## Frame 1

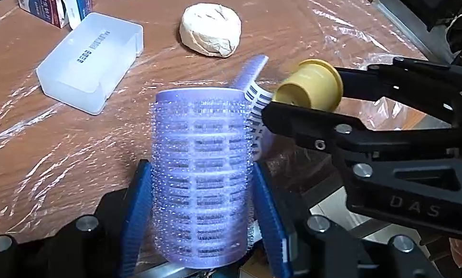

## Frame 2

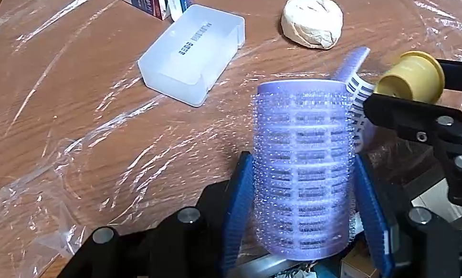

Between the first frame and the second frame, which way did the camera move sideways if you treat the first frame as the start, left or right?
left

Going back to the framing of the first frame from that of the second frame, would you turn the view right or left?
right

